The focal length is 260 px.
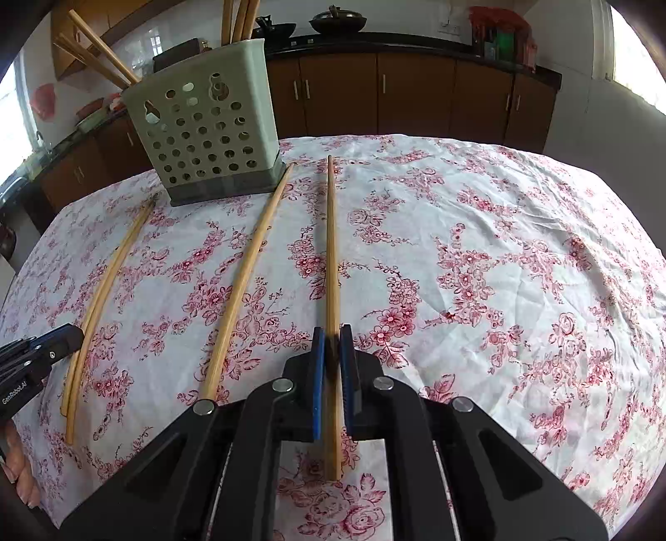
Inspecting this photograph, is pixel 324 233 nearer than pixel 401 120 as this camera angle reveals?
Yes

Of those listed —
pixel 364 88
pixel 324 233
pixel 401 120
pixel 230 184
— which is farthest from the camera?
pixel 401 120

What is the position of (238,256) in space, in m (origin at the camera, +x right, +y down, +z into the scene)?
(-0.068, -0.010, 0.178)

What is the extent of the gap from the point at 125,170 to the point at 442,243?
2.050m

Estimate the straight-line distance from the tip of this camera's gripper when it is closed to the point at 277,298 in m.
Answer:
0.046

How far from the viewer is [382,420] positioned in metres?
0.063

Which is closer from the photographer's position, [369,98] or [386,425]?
[386,425]

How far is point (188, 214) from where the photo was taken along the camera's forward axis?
0.223m

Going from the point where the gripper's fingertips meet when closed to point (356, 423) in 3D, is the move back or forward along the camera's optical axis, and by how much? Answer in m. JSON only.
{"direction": "back", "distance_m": 0.067}

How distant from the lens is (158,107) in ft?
0.490

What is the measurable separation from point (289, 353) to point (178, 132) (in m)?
0.207

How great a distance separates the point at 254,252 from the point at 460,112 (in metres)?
1.465

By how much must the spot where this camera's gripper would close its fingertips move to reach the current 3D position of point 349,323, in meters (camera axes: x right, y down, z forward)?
(0.008, -0.008, 0.009)

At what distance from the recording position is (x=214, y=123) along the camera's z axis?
0.572 feet

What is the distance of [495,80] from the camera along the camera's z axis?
89.2 cm

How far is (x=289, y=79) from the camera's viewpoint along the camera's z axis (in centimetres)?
101.3

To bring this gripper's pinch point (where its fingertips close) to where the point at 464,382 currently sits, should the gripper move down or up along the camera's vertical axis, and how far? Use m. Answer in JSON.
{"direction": "down", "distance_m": 0.020}

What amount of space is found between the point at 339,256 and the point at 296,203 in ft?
0.249

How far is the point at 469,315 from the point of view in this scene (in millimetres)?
133

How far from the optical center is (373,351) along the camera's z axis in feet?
0.414

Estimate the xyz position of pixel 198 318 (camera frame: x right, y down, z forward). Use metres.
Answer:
(-0.085, 0.030, 0.145)

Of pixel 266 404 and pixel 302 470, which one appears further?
pixel 302 470

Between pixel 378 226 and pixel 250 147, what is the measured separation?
0.430 feet

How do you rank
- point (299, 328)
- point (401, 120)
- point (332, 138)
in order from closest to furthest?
point (299, 328) < point (332, 138) < point (401, 120)

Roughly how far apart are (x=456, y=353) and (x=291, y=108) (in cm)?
137.8

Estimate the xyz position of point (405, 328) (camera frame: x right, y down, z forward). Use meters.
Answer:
(0.039, 0.031, 0.133)

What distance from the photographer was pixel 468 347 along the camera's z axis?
0.121 metres
